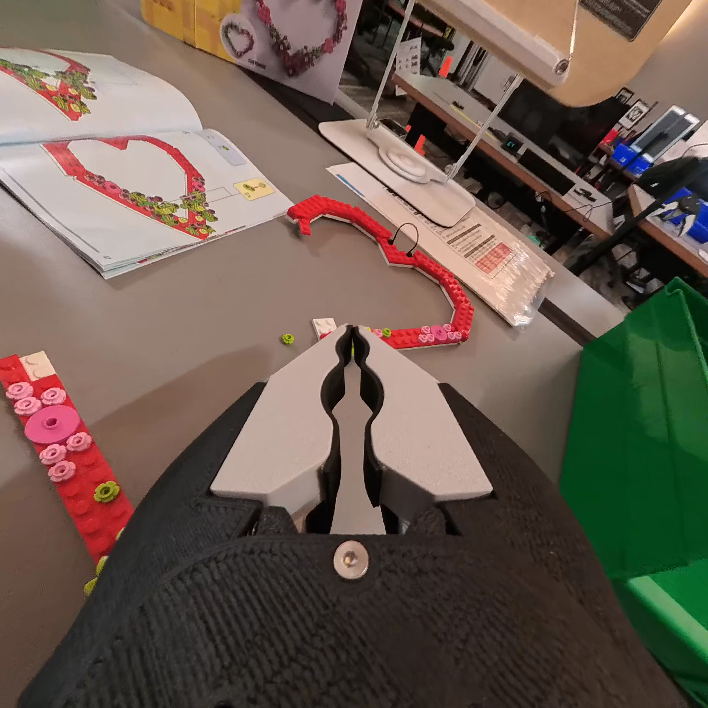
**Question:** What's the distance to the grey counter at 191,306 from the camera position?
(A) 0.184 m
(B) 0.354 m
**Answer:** A

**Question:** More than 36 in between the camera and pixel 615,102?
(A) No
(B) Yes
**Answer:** B

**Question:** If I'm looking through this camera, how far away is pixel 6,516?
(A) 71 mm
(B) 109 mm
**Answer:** B

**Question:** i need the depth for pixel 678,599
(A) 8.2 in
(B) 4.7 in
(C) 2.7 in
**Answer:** A

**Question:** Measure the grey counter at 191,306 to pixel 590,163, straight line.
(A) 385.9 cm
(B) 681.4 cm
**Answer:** A

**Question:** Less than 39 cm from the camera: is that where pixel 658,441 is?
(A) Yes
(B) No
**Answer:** A

